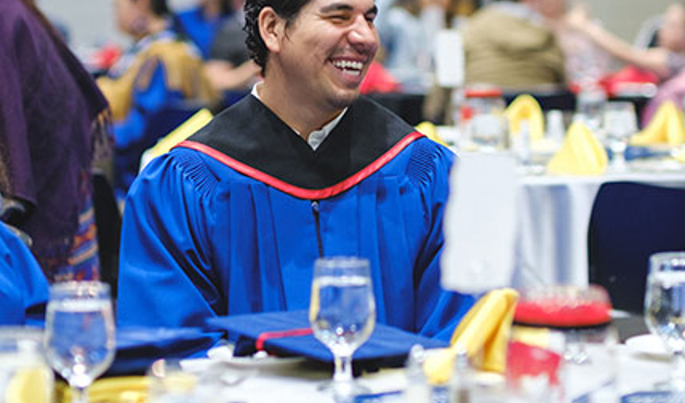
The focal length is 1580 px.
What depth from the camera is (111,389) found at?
2.09 metres

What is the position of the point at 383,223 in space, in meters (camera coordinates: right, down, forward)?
(0.07, 0.04, 2.84)

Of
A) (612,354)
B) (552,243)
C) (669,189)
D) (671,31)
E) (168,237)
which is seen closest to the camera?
(612,354)

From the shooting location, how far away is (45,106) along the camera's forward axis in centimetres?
406

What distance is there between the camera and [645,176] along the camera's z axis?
4.75 metres

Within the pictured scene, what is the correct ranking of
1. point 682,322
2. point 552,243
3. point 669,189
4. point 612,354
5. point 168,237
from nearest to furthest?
point 612,354, point 682,322, point 168,237, point 669,189, point 552,243

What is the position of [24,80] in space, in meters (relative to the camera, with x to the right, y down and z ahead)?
(-0.81, -0.31, 4.03)

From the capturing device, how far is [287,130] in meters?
2.87

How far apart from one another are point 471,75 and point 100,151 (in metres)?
4.27

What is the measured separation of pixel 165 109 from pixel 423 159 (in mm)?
4172

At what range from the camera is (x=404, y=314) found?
2850mm

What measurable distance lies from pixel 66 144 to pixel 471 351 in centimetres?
218

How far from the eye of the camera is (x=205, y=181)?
281cm

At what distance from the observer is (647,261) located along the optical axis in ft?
13.1

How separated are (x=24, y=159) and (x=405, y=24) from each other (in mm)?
7059

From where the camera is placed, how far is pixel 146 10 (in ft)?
28.4

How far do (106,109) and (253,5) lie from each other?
1458mm

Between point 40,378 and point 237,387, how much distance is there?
486 millimetres

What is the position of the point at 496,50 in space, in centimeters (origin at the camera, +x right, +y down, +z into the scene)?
(82, -81, 839)

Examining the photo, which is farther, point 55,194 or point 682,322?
point 55,194

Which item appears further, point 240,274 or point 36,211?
point 36,211

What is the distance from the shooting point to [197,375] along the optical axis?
82.8 inches

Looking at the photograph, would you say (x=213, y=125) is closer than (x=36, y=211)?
Yes
